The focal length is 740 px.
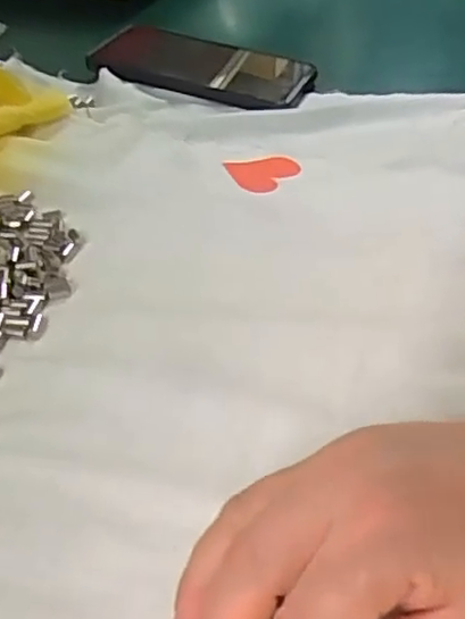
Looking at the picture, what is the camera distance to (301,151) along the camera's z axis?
46.4 cm

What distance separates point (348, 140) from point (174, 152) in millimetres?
115

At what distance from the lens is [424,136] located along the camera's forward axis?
1.580ft

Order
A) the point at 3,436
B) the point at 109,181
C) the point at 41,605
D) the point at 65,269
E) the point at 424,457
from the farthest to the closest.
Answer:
the point at 109,181, the point at 65,269, the point at 3,436, the point at 41,605, the point at 424,457

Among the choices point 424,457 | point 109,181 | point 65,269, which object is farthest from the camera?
point 109,181

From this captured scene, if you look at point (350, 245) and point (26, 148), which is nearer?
point (350, 245)

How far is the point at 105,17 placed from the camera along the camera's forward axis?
0.725 metres

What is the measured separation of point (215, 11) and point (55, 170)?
705 mm

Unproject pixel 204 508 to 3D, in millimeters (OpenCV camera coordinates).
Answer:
(-10, 69, 266)

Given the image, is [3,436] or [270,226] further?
[270,226]

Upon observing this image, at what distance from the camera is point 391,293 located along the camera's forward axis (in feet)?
1.155

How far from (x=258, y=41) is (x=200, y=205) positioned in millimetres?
816

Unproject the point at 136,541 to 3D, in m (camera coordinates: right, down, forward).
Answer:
(-0.032, 0.078, 0.260)

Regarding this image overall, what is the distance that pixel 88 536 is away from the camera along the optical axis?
262mm

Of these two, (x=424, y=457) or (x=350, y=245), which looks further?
(x=350, y=245)

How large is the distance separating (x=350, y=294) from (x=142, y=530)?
0.152 metres

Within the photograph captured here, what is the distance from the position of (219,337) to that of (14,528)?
115mm

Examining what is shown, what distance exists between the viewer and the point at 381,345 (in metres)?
0.326

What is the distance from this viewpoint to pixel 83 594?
0.245m

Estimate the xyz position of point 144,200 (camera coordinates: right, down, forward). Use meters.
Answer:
(-0.050, -0.063, 0.423)

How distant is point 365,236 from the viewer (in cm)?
39.3

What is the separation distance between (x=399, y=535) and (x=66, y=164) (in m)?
0.326

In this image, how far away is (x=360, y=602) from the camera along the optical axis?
0.194 m
